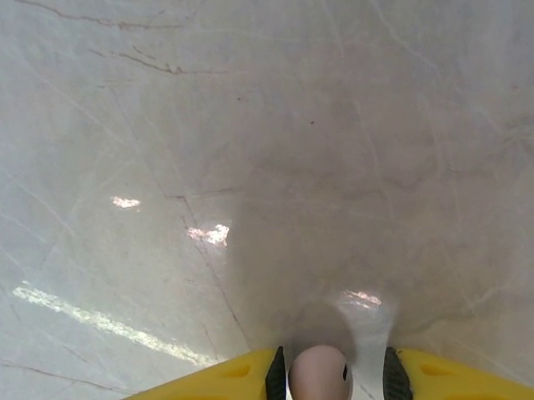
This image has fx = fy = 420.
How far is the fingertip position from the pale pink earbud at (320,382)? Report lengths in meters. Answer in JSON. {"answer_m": 0.008}
